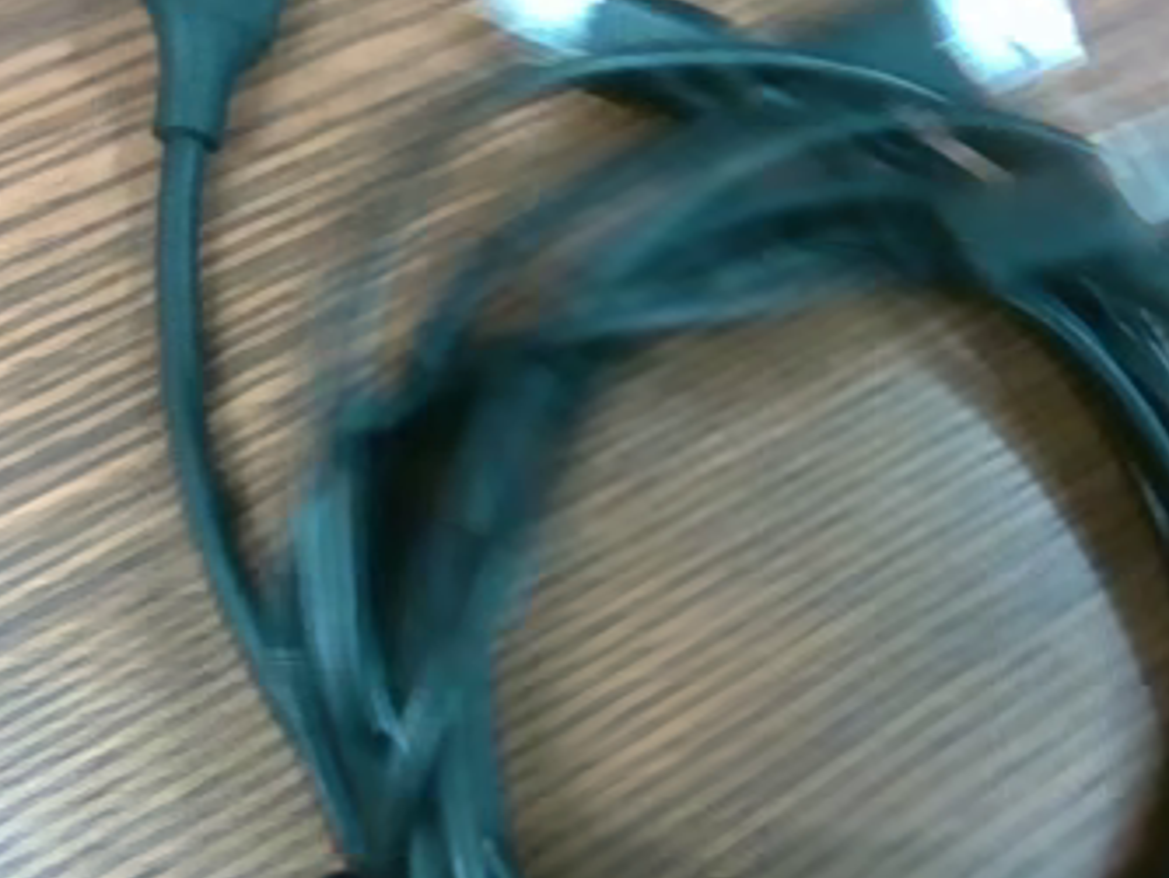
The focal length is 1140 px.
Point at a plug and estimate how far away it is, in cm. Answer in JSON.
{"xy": [194, 5], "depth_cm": 11.3}
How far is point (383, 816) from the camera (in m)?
0.101
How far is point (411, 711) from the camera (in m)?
0.103
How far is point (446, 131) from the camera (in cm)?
12.0
